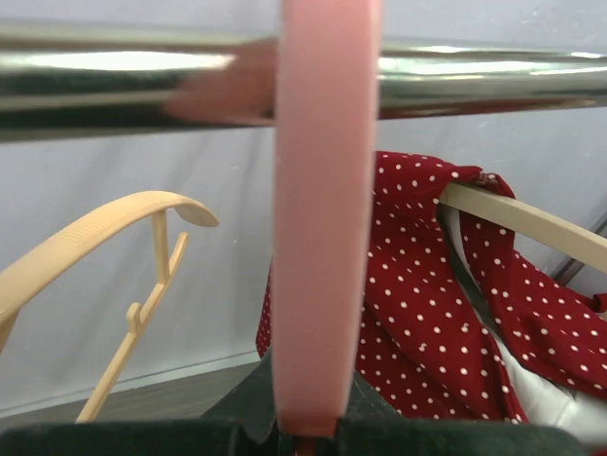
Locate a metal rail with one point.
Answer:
[97,78]

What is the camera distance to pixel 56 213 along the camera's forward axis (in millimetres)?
373

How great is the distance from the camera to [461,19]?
38.1 centimetres

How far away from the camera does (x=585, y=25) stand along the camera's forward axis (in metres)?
0.44

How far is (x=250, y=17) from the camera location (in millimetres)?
315

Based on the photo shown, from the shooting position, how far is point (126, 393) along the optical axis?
0.53 m

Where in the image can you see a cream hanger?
(584, 249)

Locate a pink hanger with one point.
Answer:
(326, 241)
